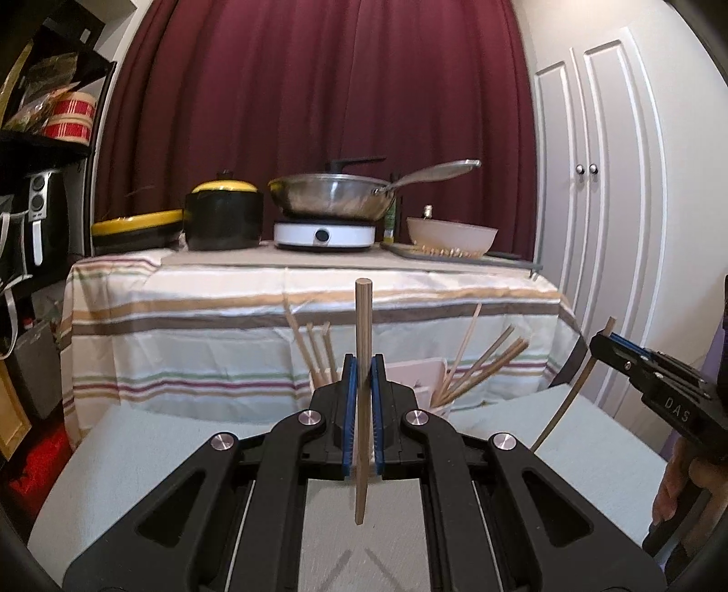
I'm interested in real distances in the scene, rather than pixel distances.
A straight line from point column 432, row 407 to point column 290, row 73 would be 109.2 centimeters long.
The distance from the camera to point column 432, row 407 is 33.3 centimeters.
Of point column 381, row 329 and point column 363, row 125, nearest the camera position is point column 381, row 329.
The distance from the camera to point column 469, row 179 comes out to 100.0 centimeters.
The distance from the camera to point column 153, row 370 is 44.1 centimeters.
